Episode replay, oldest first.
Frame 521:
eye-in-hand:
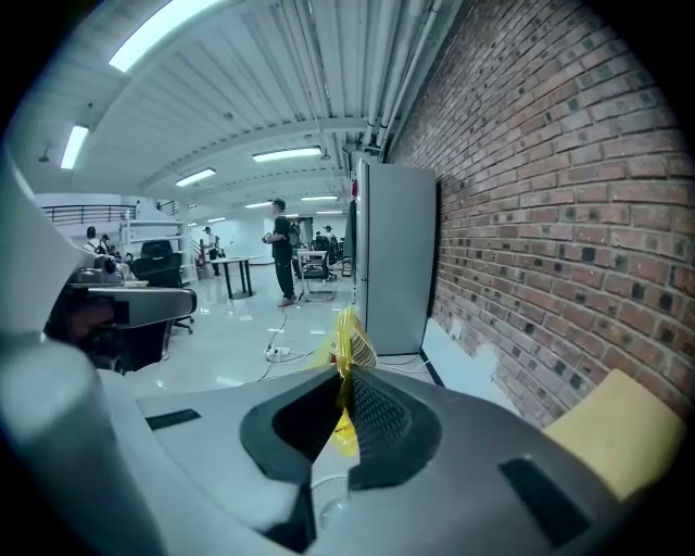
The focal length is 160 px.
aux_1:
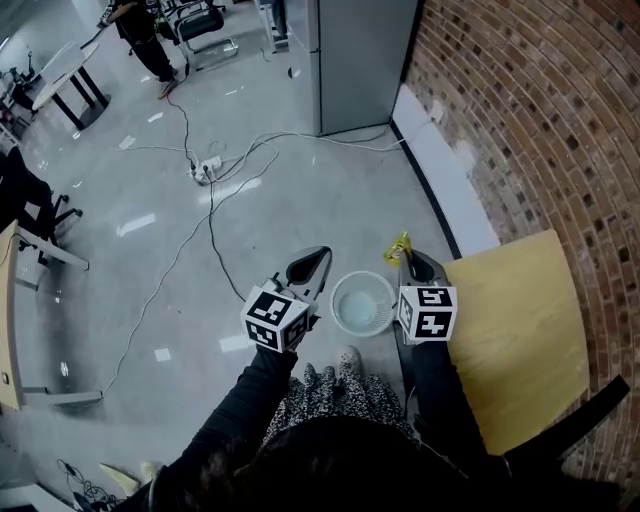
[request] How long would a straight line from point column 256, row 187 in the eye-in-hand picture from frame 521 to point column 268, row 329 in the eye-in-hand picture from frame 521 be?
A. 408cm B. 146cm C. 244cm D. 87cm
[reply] A
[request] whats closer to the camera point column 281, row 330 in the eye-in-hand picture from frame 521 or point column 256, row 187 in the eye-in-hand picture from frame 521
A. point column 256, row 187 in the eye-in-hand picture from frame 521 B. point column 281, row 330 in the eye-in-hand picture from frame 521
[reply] B
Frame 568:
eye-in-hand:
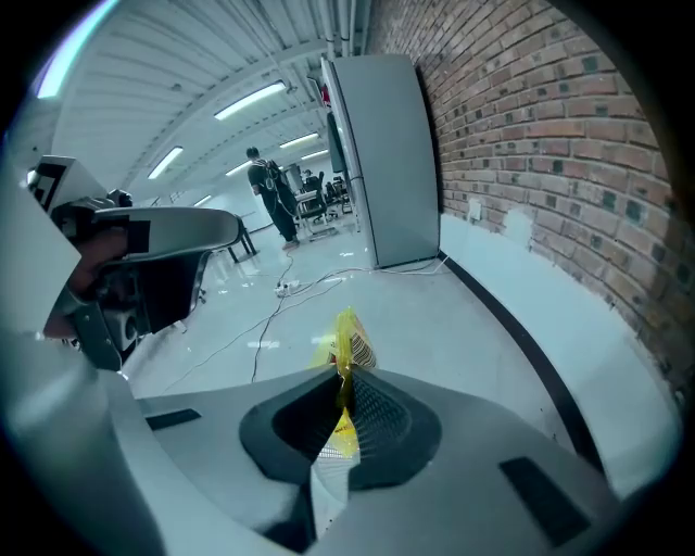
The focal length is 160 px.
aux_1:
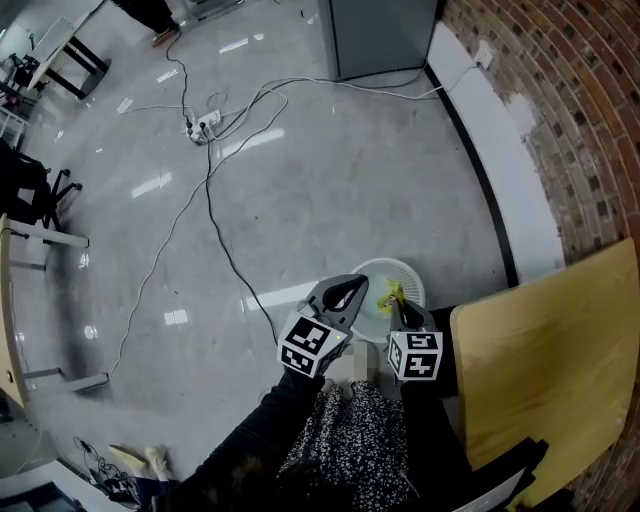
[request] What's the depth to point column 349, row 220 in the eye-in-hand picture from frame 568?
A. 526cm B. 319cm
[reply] B
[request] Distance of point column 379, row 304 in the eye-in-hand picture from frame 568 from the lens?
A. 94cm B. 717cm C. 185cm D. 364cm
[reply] A
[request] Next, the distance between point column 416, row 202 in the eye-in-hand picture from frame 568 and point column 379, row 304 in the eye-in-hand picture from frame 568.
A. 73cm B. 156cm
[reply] A
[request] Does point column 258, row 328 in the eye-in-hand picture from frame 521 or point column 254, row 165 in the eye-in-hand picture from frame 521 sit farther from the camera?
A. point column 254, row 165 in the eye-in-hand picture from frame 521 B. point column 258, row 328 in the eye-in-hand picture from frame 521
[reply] A
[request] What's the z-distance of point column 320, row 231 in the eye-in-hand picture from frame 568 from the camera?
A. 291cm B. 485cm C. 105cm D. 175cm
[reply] A
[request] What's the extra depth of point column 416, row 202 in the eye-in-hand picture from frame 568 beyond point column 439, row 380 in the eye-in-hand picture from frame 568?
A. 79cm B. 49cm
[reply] B
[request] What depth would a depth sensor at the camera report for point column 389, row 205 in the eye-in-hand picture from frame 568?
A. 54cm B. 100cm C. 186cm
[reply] B
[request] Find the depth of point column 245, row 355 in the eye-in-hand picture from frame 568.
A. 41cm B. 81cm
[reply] B
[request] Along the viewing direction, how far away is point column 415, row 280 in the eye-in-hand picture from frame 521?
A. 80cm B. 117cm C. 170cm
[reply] B
